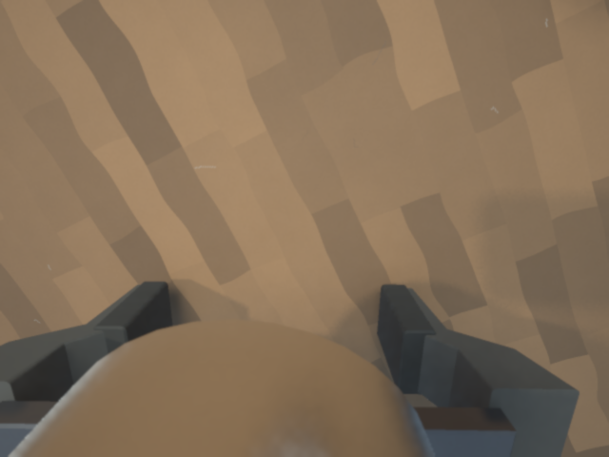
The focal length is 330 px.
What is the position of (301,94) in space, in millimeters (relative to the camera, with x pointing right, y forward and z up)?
(-1, 96, 39)

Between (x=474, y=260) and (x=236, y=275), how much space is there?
0.263 ft

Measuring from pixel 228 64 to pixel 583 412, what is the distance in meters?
0.176

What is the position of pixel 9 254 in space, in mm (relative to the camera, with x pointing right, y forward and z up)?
(-104, 115, -9)

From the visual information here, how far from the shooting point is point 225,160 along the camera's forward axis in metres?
0.103

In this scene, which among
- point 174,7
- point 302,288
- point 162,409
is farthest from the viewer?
point 302,288

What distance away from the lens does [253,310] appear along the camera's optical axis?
11.8cm

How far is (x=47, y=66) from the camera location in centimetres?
9.7

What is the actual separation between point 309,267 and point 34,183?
0.310 feet

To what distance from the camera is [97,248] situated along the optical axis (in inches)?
4.46

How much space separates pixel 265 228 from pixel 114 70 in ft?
0.211

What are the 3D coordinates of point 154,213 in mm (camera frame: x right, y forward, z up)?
(-50, 109, 5)

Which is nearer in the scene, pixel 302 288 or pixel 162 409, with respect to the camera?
pixel 162 409

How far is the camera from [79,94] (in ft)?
0.324

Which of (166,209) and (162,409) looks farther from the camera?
(166,209)

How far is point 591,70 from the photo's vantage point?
91mm

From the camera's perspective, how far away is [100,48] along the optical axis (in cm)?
9.5

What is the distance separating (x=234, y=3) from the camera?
90mm

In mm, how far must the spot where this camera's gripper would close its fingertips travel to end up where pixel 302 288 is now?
12

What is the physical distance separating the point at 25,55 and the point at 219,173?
0.065m

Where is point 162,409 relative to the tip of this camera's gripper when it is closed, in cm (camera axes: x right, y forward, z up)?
(-0.4, -7.9, 1.0)

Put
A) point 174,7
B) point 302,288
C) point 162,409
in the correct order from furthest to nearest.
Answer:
point 302,288
point 174,7
point 162,409

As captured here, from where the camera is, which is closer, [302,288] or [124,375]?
[124,375]

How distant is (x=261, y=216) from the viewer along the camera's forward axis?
107mm
